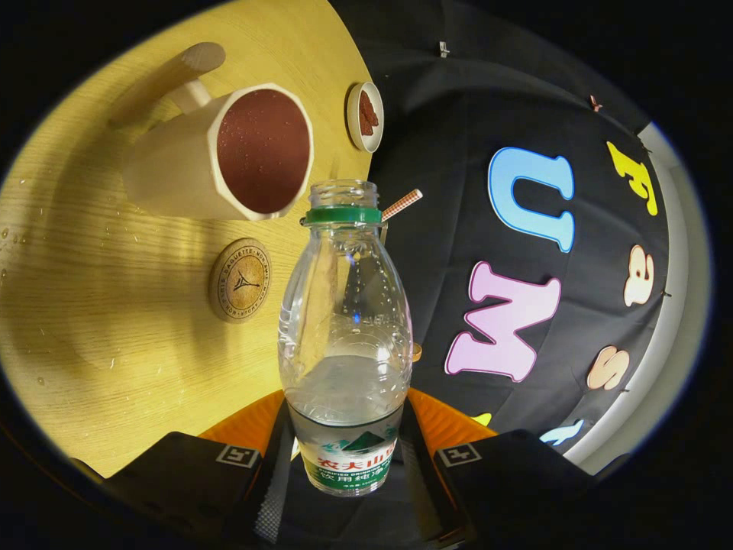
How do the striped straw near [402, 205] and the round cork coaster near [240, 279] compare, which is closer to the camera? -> the round cork coaster
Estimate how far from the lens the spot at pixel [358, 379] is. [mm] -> about 92 mm
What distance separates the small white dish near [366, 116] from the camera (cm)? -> about 46.7 cm
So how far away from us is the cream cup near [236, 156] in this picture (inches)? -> about 4.9 in
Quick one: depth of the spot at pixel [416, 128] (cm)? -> about 62.5 cm
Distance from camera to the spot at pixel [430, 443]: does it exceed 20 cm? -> no
